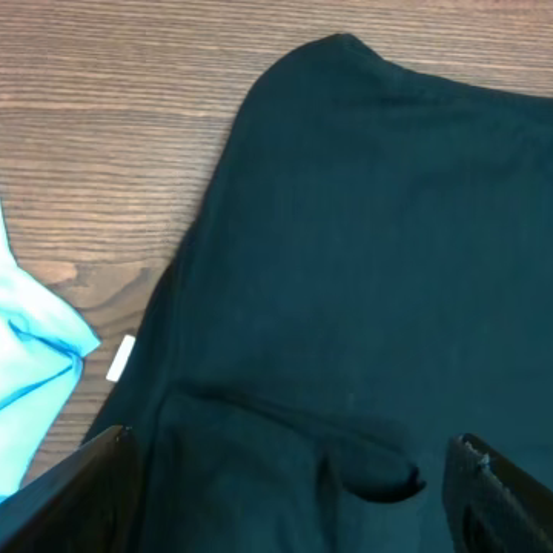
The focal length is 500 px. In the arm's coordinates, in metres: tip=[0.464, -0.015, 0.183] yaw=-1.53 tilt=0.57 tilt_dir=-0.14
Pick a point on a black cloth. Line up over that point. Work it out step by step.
Black cloth: at (483, 268)
Going straight down, the gripper lands at: (254, 372)
Gap right in the image ≈ 0.136 m
Gap up in the image ≈ 0.062 m
Image right, in the arm's axes = (cos(yaw), sin(yaw)) = (cos(-1.53), sin(-1.53)) = (0.041, -0.999)
Image up, in the arm's axes = (-sin(yaw), cos(yaw)) = (0.999, 0.041)
Move = gap right × image right + gap up × image up = 0.136 × (0.041, -0.999) + 0.062 × (0.999, 0.041) = (0.068, -0.133) m
Target = tip + move = (0.464, -0.015) + (0.068, -0.133) = (0.532, -0.148) m
Length of the move = √(0.068² + (-0.133)²) = 0.149 m
Already lined up (within 0.02 m)? 0.149 ≥ 0.02, so no
